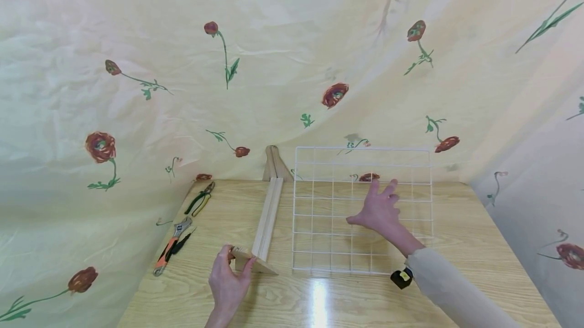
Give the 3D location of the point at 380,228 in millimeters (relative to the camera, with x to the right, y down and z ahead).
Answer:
(199, 147, 446)

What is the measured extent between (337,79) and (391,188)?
0.309 m

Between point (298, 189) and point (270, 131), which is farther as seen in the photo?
point (298, 189)

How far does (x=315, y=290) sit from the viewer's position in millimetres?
548

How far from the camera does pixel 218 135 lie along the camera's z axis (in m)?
0.677

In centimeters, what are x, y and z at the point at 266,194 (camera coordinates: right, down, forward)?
(-6.7, 12.2, 78.8)

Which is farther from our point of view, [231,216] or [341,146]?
[231,216]

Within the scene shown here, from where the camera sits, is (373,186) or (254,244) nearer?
(373,186)

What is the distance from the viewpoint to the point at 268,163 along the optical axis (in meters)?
0.759

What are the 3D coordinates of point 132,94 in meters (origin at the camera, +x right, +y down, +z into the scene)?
(-0.349, -0.178, 0.497)

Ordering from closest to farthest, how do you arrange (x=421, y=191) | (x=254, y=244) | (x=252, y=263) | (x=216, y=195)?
1. (x=252, y=263)
2. (x=254, y=244)
3. (x=421, y=191)
4. (x=216, y=195)

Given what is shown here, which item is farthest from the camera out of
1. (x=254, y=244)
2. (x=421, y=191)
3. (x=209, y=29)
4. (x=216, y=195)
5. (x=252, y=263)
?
(x=216, y=195)

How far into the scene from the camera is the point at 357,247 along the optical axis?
1.948ft

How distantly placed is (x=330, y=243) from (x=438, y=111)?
483mm

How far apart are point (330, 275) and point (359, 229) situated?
162mm

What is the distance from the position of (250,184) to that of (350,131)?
0.444 meters

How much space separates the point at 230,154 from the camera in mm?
749

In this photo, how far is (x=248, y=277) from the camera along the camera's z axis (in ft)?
1.491

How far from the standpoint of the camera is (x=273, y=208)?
717 millimetres

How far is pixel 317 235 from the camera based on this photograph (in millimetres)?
641

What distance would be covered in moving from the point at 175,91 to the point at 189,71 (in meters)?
0.078

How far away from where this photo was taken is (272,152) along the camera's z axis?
71.3 centimetres

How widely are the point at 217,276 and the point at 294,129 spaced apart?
0.442 metres
